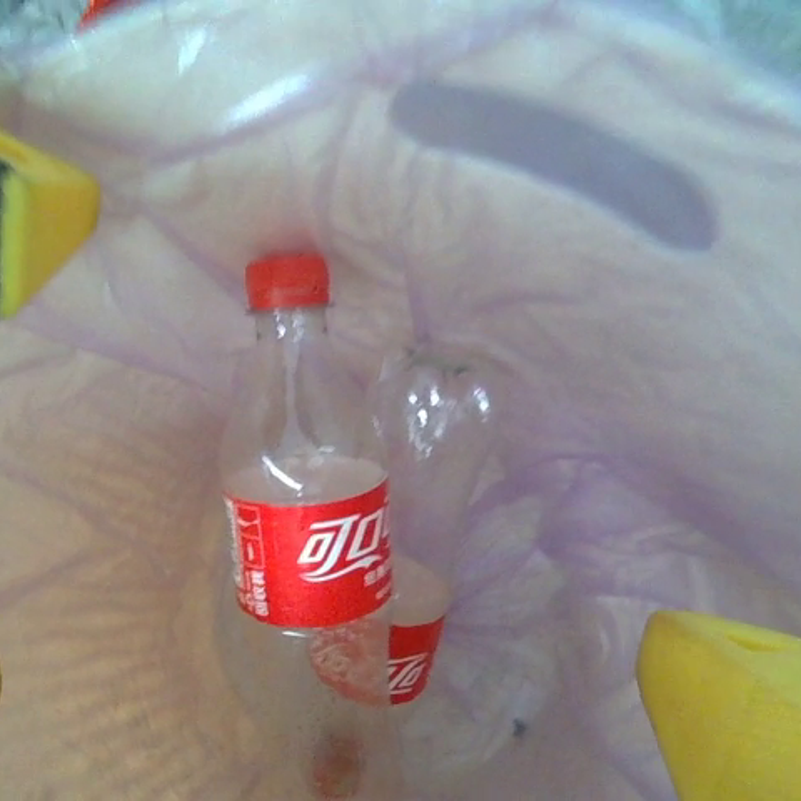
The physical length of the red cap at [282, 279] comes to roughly 28 mm.
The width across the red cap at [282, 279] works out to 18 mm.
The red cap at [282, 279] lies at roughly 222 mm from the camera.
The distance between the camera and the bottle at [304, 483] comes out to 231 mm.
